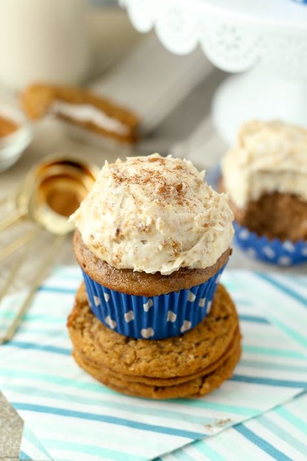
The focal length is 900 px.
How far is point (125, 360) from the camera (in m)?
0.413
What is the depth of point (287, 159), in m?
0.501
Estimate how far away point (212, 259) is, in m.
0.393
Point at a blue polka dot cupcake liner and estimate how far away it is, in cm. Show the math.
Pixel: (151, 308)
Endpoints: (91, 310), (209, 307)
Size in the image = √((209 − 91)² + (310 − 307)²) = 118 px
Physical size ≈ 5.4 cm
Depth = focal length × physical size / size in the image = 900 × 5.4 / 118 = 41.2 cm
